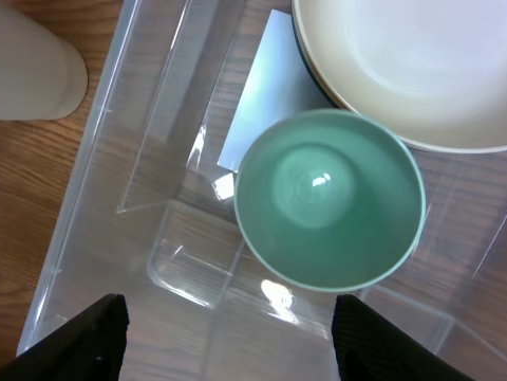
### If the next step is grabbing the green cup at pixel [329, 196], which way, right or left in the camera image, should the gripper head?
Right.

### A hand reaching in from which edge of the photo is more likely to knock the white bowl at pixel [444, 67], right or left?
Right.

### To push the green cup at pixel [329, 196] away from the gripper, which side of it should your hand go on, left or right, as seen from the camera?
Left.

